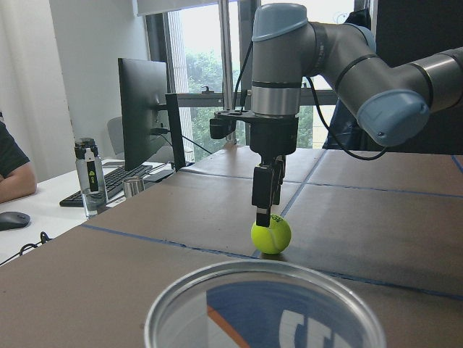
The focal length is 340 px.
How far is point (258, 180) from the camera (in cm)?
47.6
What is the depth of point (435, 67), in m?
0.422
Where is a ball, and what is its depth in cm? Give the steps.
Location: (270, 239)
Endpoints: (254, 243), (289, 227)
Size in pixels = √((289 - 254)² + (243 - 227)²) = 38 px
Physical size ≈ 6.5 cm
Distance from the camera = focal length · physical size / size in pixels = 340 · 6.5 / 38 = 58.2 cm
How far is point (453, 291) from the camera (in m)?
0.454
